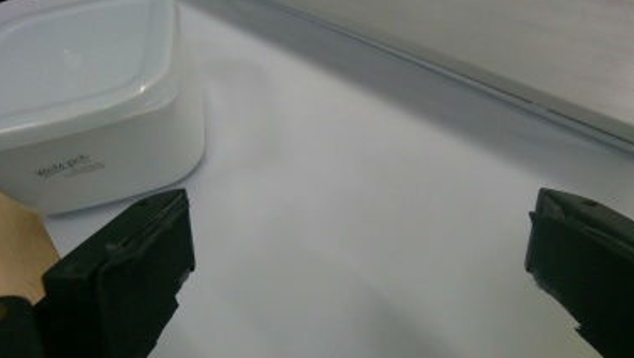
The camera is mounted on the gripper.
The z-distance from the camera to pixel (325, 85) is 10.1 inches.
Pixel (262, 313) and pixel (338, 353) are 1.5 inches apart.
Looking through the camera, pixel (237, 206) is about 7.8 inches away.
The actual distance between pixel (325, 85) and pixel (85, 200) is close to 6.4 inches.
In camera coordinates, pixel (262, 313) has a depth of 6.3 inches.
